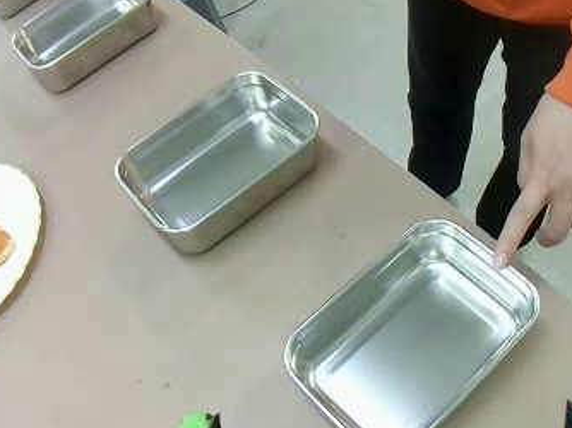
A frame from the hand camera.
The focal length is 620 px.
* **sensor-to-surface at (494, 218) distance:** 136 cm
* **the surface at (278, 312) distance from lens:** 54 cm
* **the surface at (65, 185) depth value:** 66 cm
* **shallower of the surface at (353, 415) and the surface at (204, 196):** the surface at (353, 415)
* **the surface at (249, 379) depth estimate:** 51 cm
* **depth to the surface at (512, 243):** 48 cm
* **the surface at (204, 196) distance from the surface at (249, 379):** 20 cm
